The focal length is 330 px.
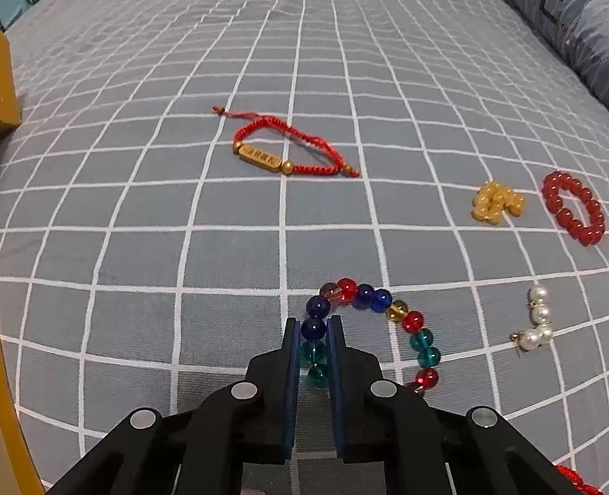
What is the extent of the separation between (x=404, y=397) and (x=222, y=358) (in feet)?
0.28

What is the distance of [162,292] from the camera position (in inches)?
5.65

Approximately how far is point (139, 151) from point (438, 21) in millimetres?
560

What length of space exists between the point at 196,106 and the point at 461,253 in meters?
0.22

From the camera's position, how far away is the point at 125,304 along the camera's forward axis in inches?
5.46

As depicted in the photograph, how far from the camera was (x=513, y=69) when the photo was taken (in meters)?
0.38

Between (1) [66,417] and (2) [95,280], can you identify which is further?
(2) [95,280]

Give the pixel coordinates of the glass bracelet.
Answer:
[375, 333]

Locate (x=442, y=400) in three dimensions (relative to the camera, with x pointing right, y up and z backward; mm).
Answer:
(62, -69, -125)

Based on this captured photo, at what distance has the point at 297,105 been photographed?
239 millimetres

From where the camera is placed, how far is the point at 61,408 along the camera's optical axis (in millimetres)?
109

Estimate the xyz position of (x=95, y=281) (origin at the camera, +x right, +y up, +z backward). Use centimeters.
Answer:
(-10.8, -1.7, -14.3)

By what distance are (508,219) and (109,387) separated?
24.8cm

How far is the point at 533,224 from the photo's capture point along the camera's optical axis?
7.31 inches

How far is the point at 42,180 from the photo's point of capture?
0.587 ft

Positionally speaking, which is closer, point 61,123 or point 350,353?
point 350,353

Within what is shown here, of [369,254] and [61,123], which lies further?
[61,123]

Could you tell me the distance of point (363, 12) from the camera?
1.399 ft
